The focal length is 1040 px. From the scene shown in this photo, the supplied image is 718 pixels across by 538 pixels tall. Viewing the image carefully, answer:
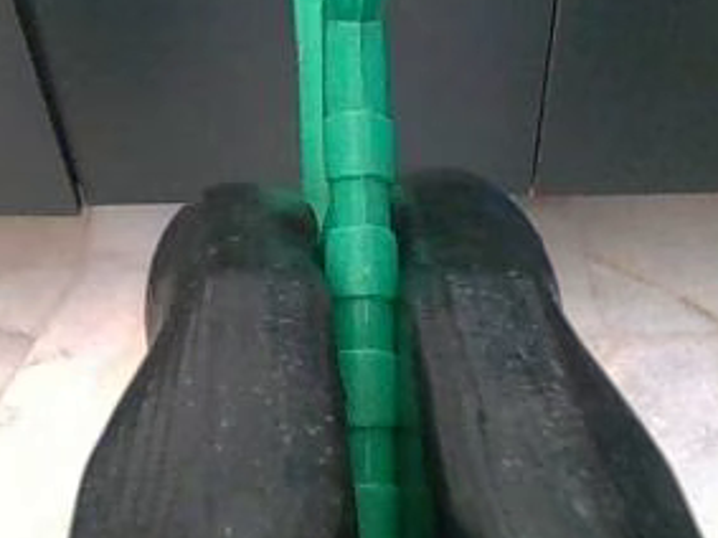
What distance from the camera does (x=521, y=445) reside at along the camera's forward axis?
6.3cm

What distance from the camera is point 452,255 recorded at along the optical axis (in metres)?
0.077

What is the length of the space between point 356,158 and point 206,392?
2.8 cm

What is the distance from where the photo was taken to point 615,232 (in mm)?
1079

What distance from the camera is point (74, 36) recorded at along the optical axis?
71.6 centimetres

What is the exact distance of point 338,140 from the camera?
0.086 metres

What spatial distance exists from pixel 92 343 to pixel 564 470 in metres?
0.990

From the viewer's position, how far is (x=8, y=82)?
0.748 meters

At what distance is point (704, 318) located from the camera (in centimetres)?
101.1

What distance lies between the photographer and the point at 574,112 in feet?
2.490

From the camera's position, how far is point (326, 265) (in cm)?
8.2

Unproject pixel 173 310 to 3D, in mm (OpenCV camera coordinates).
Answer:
(-13, 3, 74)

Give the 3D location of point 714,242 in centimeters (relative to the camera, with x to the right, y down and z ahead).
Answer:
(35.5, -2.8, 106.7)

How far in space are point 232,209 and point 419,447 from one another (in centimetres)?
2.7

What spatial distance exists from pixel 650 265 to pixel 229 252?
102.1 centimetres

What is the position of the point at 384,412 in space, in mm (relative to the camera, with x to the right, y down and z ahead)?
(2, 10, 76)

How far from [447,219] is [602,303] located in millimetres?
971

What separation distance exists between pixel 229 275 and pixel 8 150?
0.787m
